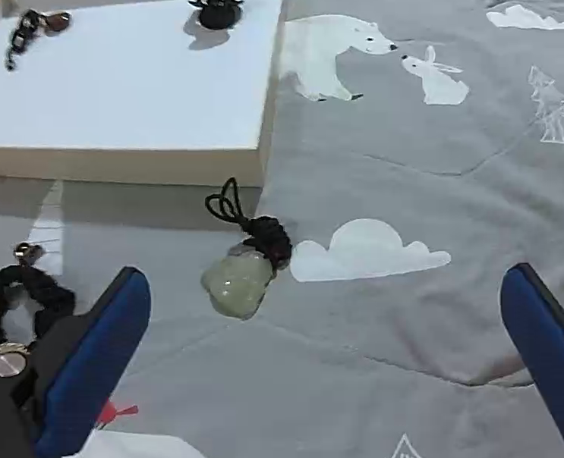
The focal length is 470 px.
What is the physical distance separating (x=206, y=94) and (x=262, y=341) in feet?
0.590

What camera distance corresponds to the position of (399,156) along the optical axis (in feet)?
0.887

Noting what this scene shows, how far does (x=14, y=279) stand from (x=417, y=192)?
23.3 centimetres

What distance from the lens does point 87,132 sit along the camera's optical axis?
12.05 inches

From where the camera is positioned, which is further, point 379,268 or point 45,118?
point 45,118

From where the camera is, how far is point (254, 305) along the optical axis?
0.761ft

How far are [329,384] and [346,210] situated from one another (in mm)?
97

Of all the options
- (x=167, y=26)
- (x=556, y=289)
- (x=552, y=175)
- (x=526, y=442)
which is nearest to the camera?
(x=526, y=442)

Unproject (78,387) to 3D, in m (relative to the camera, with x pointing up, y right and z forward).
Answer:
(-0.032, -0.039, 0.082)

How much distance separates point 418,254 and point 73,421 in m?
0.195

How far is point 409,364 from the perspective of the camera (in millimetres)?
209

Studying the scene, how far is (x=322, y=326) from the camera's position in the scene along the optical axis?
0.224m

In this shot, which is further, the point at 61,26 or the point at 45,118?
the point at 61,26

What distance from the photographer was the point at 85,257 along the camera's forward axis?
0.254 meters

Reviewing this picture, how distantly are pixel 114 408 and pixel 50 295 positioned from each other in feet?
0.218

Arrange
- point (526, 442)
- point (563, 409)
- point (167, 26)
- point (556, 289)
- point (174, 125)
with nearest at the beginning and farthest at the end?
point (563, 409) < point (526, 442) < point (556, 289) < point (174, 125) < point (167, 26)

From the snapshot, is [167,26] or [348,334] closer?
[348,334]

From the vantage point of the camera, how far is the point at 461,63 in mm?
308

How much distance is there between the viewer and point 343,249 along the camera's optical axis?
24.4 centimetres

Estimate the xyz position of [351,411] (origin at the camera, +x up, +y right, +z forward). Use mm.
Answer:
(-84, 29, 201)

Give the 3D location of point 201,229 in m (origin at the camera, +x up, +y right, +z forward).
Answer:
(-0.001, -0.045, 0.258)

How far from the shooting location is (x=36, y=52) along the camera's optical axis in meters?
0.366

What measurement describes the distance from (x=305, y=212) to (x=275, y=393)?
0.101 m
